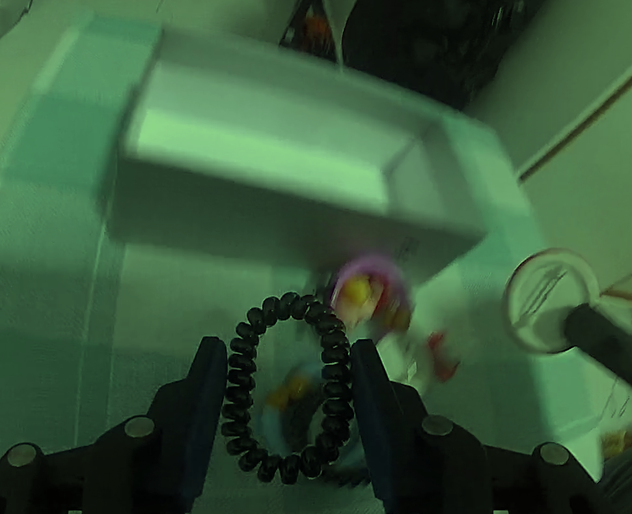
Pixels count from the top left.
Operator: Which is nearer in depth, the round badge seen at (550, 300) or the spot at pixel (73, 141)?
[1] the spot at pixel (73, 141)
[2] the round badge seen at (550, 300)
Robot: 2
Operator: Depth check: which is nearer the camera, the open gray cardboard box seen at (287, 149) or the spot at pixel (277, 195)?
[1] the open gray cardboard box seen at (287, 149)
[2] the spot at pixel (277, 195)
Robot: 2
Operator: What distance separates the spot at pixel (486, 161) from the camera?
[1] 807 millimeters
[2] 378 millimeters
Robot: 2
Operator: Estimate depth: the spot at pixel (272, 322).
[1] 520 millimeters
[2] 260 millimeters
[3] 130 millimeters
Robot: 3
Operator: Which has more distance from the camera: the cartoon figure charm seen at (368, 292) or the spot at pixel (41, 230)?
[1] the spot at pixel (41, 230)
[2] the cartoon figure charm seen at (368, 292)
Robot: 2
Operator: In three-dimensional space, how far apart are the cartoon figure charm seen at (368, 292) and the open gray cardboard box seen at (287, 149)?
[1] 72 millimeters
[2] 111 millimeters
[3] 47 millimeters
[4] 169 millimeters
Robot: 2
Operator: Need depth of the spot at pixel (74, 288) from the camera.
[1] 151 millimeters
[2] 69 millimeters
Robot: 1
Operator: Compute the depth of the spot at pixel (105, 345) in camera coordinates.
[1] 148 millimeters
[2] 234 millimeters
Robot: 1
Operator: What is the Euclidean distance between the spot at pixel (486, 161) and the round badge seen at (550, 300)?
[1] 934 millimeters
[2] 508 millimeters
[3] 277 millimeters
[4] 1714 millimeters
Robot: 3
